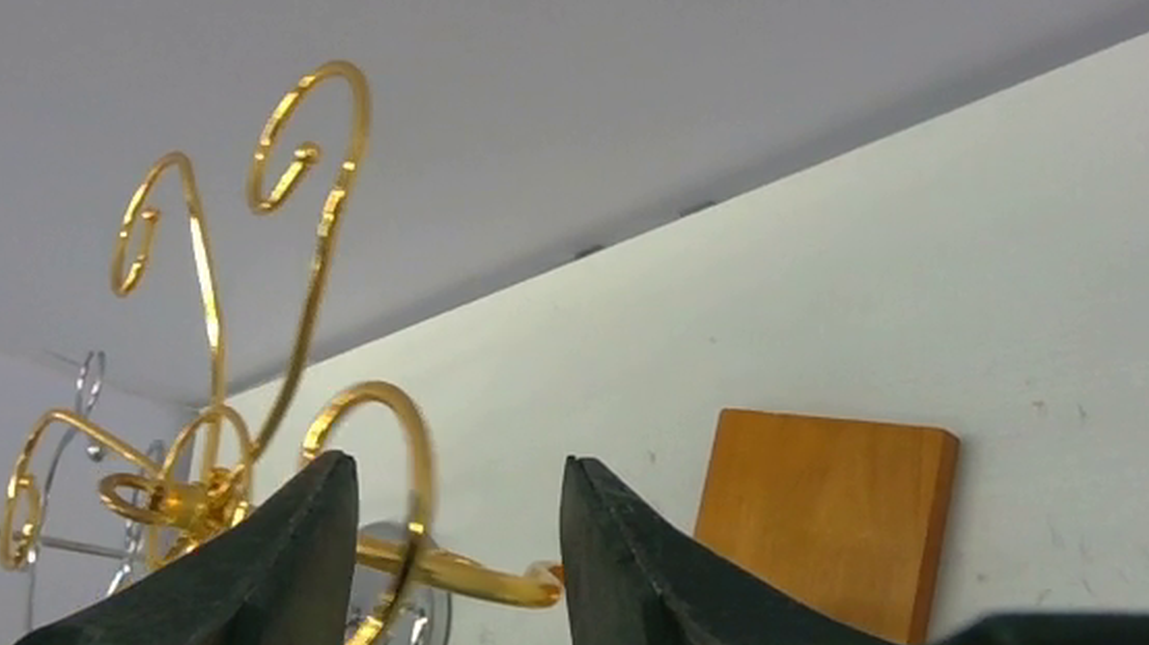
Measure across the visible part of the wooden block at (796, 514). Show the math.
Physical size ≈ 11.8 cm
Edge pixels: (703, 498), (940, 539)
Size in the image = sqrt((940 - 703)^2 + (539 - 498)^2) = 241 px
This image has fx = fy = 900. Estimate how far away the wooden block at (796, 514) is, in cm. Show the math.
Distance from the camera = focal length * physical size / size in the image = 900 * 11.8 / 241 = 44.1 cm
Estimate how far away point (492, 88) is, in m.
0.504
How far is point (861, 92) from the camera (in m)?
0.485
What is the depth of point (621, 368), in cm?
58.3
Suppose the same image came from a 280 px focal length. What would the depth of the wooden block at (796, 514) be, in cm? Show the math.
Distance from the camera = focal length * physical size / size in the image = 280 * 11.8 / 241 = 13.7 cm
